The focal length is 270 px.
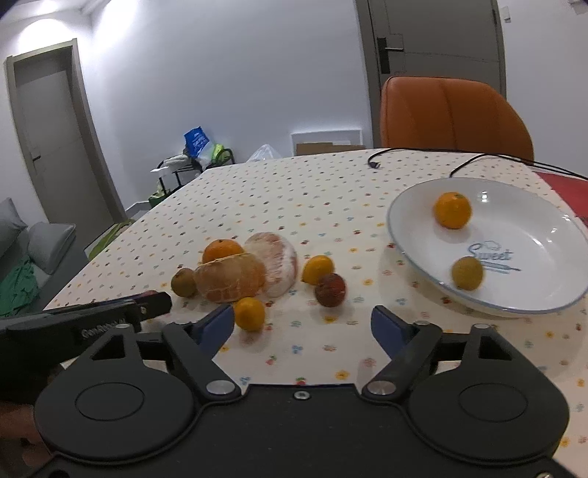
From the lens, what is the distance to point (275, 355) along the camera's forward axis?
7.00 inches

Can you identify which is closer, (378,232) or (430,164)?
(378,232)

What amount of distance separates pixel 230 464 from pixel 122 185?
298.8 cm

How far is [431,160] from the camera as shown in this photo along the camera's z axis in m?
0.441

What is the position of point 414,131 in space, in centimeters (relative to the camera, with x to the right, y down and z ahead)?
(25.2, -25.1, 54.5)

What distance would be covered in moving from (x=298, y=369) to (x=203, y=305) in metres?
0.112

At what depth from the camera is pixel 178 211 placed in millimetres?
424

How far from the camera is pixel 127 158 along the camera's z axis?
2.177m

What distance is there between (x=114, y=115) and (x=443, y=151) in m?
2.730

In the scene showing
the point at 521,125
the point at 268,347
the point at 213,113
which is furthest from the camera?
the point at 213,113

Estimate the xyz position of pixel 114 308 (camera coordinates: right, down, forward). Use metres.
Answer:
(-0.105, 0.036, 0.124)

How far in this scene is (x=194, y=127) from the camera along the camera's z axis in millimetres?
1855

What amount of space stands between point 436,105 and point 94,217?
9.536 ft

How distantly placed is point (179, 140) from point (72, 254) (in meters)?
1.247

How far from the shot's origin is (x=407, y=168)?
41.8cm

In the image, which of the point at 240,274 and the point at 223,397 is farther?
the point at 240,274

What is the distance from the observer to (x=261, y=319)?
0.195 meters

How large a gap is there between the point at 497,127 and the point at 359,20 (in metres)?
1.190

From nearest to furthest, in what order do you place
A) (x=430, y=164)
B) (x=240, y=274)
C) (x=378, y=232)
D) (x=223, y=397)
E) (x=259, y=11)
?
(x=223, y=397) < (x=240, y=274) < (x=378, y=232) < (x=430, y=164) < (x=259, y=11)

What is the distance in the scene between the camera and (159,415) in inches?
1.66

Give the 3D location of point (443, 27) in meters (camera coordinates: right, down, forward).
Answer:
(0.819, -1.252, 1.058)

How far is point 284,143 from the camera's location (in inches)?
69.91

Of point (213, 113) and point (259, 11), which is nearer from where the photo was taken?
point (259, 11)
